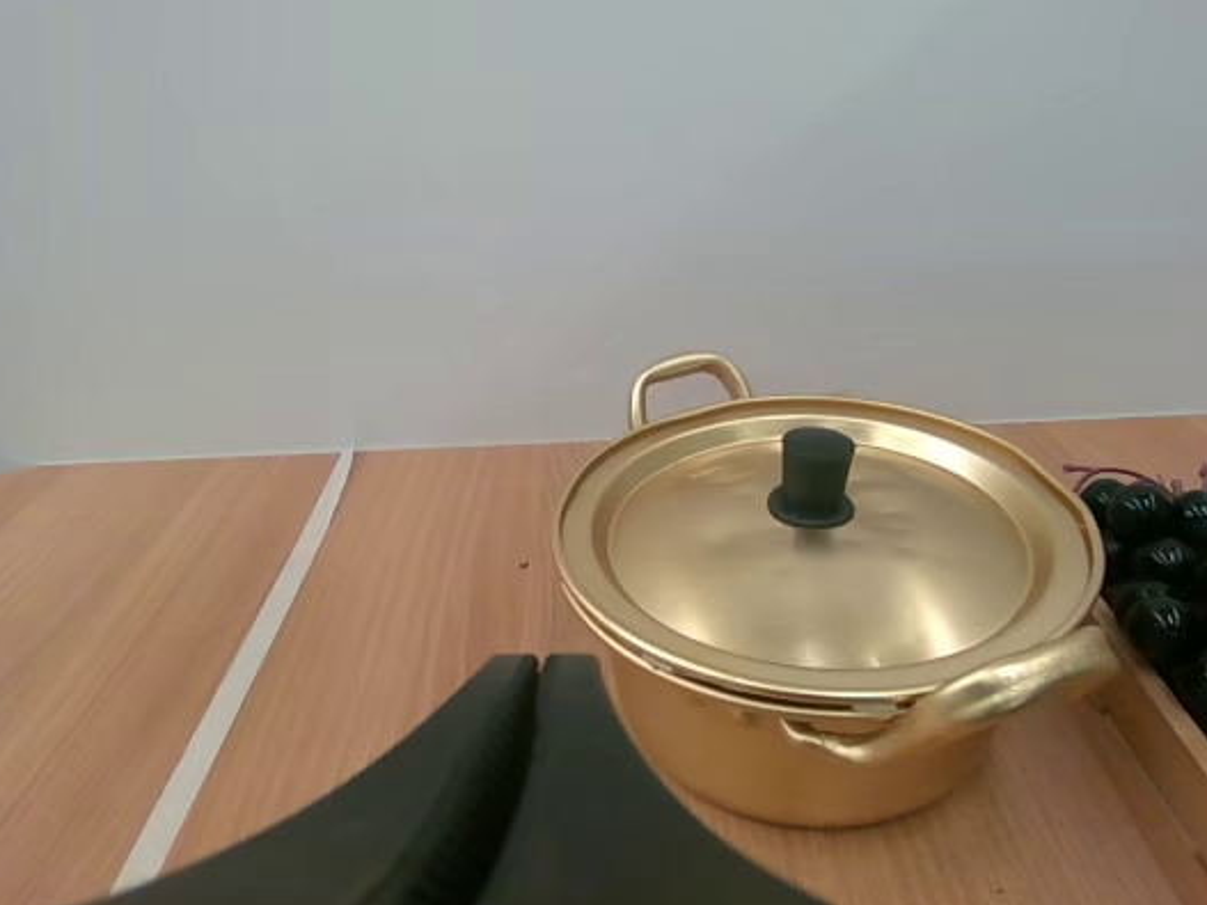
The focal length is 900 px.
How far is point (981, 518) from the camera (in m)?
0.289
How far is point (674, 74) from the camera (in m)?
0.404
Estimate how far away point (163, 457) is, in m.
0.497
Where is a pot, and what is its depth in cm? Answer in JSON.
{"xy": [807, 736], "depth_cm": 22.8}
